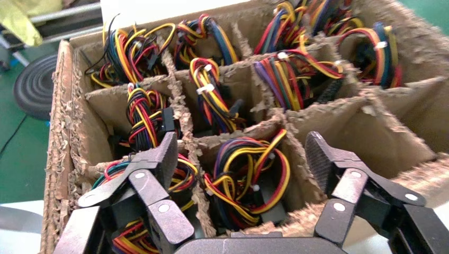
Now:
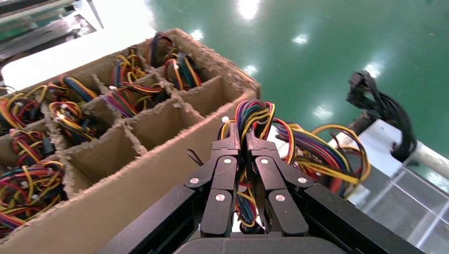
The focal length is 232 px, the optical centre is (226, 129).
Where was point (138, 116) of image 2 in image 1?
[308, 112]
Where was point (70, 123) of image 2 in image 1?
[218, 100]
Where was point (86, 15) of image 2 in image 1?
out of view
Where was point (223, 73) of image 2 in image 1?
[448, 74]
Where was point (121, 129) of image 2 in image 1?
[277, 126]
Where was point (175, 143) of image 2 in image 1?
hidden
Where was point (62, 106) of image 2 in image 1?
[206, 67]
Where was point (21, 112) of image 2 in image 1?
[139, 58]
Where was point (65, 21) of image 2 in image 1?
out of view
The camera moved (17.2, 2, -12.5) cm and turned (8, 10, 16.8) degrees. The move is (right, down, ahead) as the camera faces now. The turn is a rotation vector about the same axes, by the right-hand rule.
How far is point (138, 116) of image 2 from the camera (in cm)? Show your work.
Same point in image 1: (308, 112)
Lens distortion: small
Without the rotation = (308, 112) rotated by (-8, -10, -16.8) degrees = (262, 128)
Disparity in x = 262 − 138 = 124 px
Pixels from centre = 262 − 226 = 36 px
Depth = (focal length × move right − pixels from centre × move ahead) ÷ disparity = (232 × 17.2 − 36 × (-12.5)) ÷ 124 = (3990.4 − (-450)) ÷ 124 = 4440.4 ÷ 124 = 35.8 cm
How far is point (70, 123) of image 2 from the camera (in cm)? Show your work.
Same point in image 1: (218, 100)
Lens distortion: small
Without the rotation = (218, 100) rotated by (-8, -10, -16.8) degrees = (174, 141)
Disparity in x = 174 − 70 = 104 px
Pixels from centre = 174 − 226 = -52 px
Depth = (focal length × move right − pixels from centre × move ahead) ÷ disparity = (232 × 17.2 − (-52) × (-12.5)) ÷ 104 = (3990.4 − 650) ÷ 104 = 3340.4 ÷ 104 = 32.1 cm
